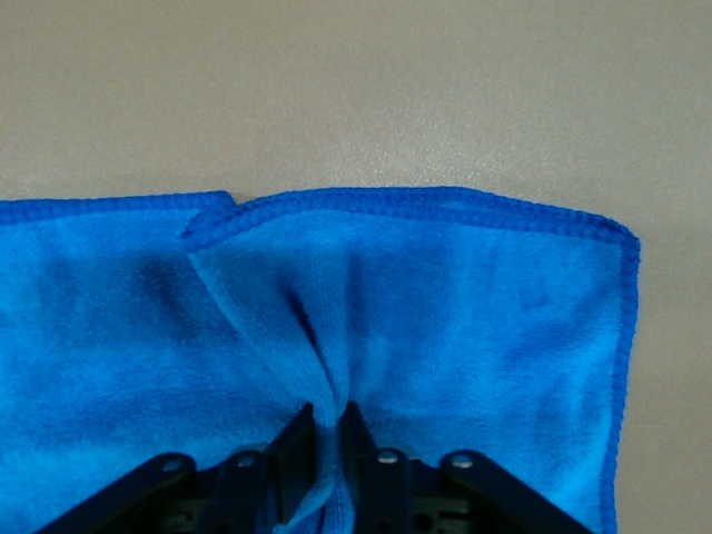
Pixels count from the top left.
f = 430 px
point 157,288 depth (from camera):
14.3 cm.
point 610,396–point 564,454 distance:
2.6 cm.
3D dist point 127,233 to point 424,276:
9.9 cm.
point 310,108 z distance from camera:
14.8 cm.
